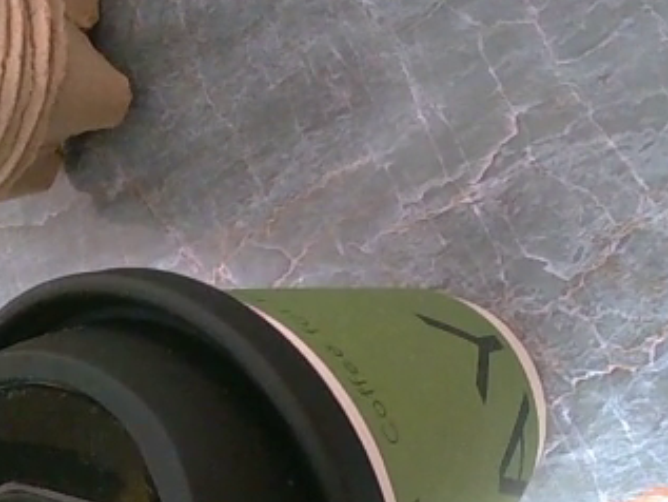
Query: Is point <420, 155> less than 120mm out from the lens? True or false?
Result: false
Query: Estimate the real-world distance between point <178, 17> and point <312, 416>.
Result: 189mm
Query: Camera-to-point <312, 416> range?
Result: 104mm
Query: Report the depth value at point <489, 209>.
Result: 208mm
Query: Say whether point <152, 446> sits closer to the lens than point <454, 186> does. True or false?
Result: true
Query: how far point <152, 446> from point <420, 155>
Result: 138mm
